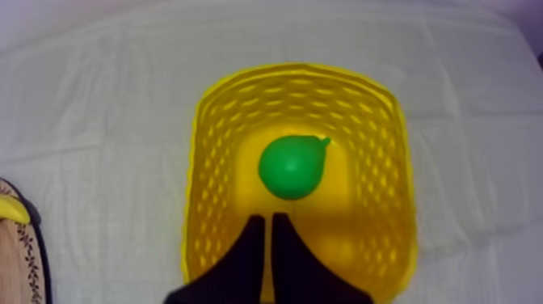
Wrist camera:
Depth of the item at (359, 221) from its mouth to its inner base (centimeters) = 10.0 centimeters
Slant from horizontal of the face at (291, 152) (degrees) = 10°
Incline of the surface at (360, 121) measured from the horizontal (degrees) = 77°
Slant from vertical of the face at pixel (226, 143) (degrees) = 13°
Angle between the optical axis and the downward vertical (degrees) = 21°
